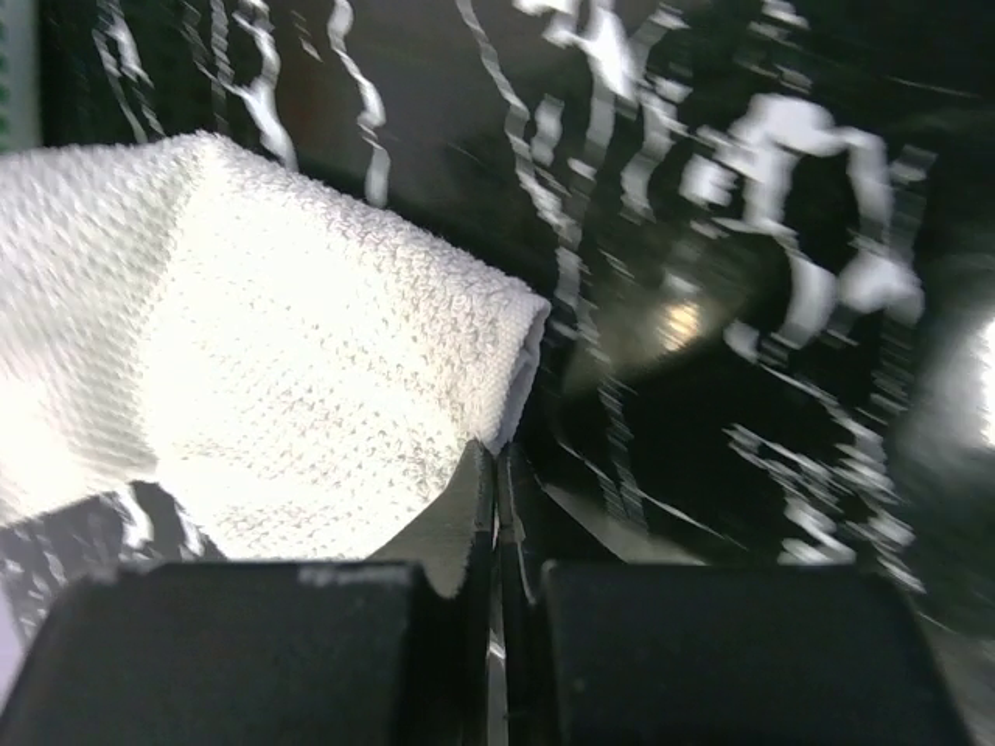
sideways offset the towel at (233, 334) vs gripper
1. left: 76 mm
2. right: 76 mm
1
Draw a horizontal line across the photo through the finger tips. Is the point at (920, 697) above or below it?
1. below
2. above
1
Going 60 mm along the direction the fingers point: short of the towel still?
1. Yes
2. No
2
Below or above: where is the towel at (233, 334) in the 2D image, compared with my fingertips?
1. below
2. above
2
